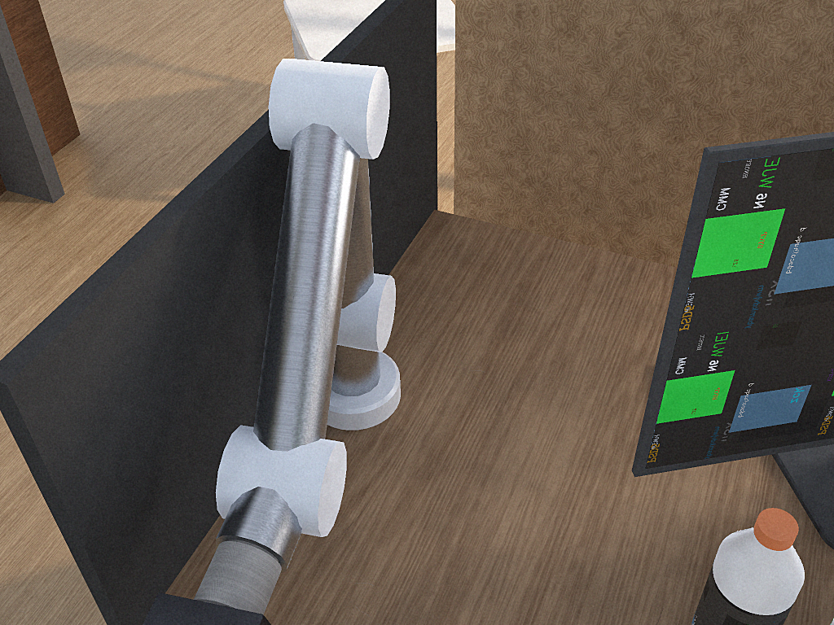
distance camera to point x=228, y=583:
68.1 cm
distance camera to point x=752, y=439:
85.7 cm
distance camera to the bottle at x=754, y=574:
70.4 cm
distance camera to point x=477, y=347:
110.2 cm
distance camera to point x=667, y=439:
83.4 cm
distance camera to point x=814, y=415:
85.0 cm
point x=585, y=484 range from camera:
94.9 cm
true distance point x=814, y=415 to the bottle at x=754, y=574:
21.1 cm
